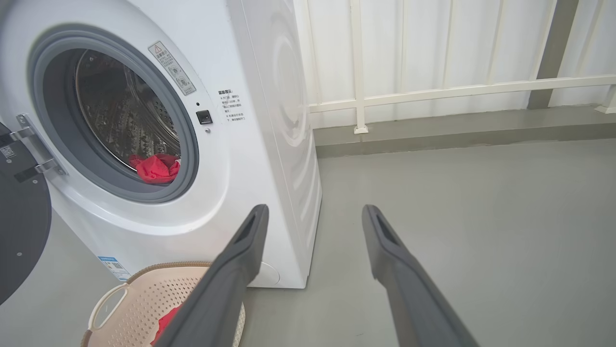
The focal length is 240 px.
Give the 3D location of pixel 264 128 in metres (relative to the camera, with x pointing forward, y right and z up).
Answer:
(0.384, -0.067, 0.104)

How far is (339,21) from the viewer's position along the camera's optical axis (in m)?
1.091

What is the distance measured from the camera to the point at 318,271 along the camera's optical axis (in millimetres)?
670

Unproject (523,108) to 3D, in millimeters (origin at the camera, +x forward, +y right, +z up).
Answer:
(1210, 1167, 451)

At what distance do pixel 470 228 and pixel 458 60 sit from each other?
850 mm

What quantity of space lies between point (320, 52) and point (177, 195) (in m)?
1.035

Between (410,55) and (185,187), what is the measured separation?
1.172m

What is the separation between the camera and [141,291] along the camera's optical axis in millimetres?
577

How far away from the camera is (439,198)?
33.13 inches

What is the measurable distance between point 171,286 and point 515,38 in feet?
5.331

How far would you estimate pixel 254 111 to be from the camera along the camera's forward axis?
1.165ft

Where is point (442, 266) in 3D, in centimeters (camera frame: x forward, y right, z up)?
(61.4, 36.0, -19.5)

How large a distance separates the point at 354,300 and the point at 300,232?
21.6 cm

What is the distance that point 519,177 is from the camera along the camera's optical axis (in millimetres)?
853

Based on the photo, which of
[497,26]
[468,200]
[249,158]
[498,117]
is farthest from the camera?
[498,117]

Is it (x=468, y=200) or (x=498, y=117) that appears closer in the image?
(x=468, y=200)

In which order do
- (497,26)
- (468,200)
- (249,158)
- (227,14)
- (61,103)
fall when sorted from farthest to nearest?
1. (497,26)
2. (468,200)
3. (61,103)
4. (249,158)
5. (227,14)

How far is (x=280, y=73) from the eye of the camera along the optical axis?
483mm

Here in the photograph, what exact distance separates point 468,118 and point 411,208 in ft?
2.469

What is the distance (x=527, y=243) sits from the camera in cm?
61.6

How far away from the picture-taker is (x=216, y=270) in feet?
0.243

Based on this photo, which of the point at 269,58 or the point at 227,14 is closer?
the point at 227,14

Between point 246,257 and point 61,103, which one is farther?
point 61,103
